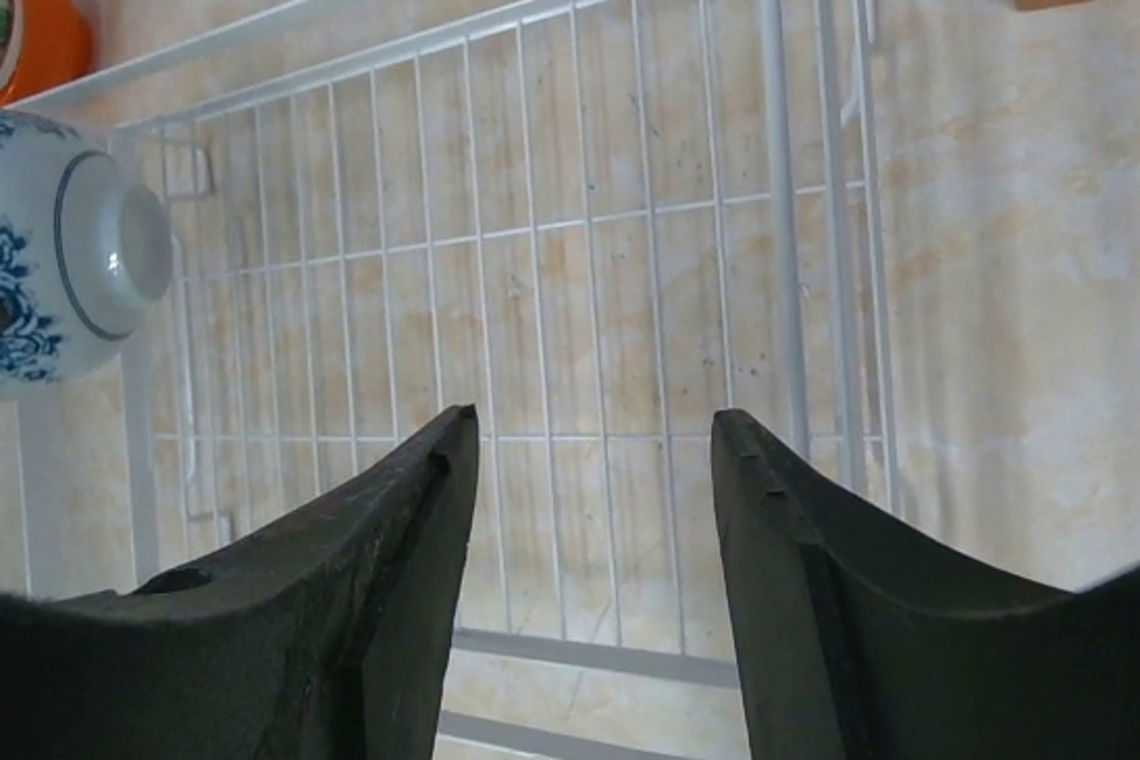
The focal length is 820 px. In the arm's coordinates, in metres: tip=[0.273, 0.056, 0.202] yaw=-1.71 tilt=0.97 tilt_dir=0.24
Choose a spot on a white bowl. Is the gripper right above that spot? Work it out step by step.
White bowl: pixel (63, 240)
Going straight down, the gripper lands at: (832, 353)
Error right in the image ≈ -0.247 m
Error up in the image ≈ 0.040 m
Image right, in the arm's axes = (cos(yaw), sin(yaw)) = (cos(-1.71), sin(-1.71)) = (-0.139, -0.990)
Image up, in the arm's axes = (-sin(yaw), cos(yaw)) = (0.990, -0.139)
Move = error right × image right + error up × image up = -0.247 × (-0.139, -0.990) + 0.040 × (0.990, -0.139) = (0.074, 0.239) m
Goal = tip + move = (0.273, 0.056) + (0.074, 0.239) = (0.347, 0.295) m
Length of the move = √(0.074² + 0.239²) = 0.250 m
Lined up (within 0.02 m)? 0.250 ≥ 0.02, so no
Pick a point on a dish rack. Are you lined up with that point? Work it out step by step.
Dish rack: pixel (543, 169)
Going straight down, the gripper lands at: (832, 353)
Error right in the image ≈ -0.134 m
Error up in the image ≈ 0.080 m
Image right, in the arm's axes = (cos(yaw), sin(yaw)) = (cos(-1.71), sin(-1.71)) = (-0.139, -0.990)
Image up, in the arm's axes = (-sin(yaw), cos(yaw)) = (0.990, -0.139)
Move = error right × image right + error up × image up = -0.134 × (-0.139, -0.990) + 0.080 × (0.990, -0.139) = (0.098, 0.122) m
Goal = tip + move = (0.273, 0.056) + (0.098, 0.122) = (0.371, 0.178) m
Length of the move = √(0.098² + 0.122²) = 0.156 m
Lined up (within 0.02 m)? 0.156 ≥ 0.02, so no
